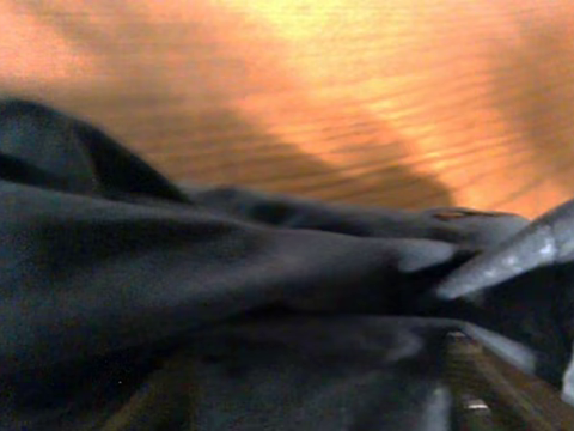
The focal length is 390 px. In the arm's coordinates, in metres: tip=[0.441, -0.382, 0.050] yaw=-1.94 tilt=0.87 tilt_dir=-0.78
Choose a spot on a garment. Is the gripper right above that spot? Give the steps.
Garment: pixel (248, 309)
Going straight down, the gripper lands at: (279, 351)
Error right in the picture ≈ -0.010 m
Error up in the picture ≈ 0.012 m
Picture right, in the arm's axes = (cos(yaw), sin(yaw)) = (cos(-1.94), sin(-1.94)) = (-0.361, -0.933)
Picture up, in the arm's axes = (-sin(yaw), cos(yaw)) = (0.933, -0.361)
Move = error right * picture right + error up * picture up = -0.010 * (-0.361, -0.933) + 0.012 * (0.933, -0.361) = (0.015, 0.005) m
New position = tip + move = (0.441, -0.382) + (0.015, 0.005) = (0.456, -0.377) m
Length of the move = sqrt(0.015^2 + 0.005^2) = 0.016 m
Lined up (within 0.02 m)? 0.016 < 0.02, so yes
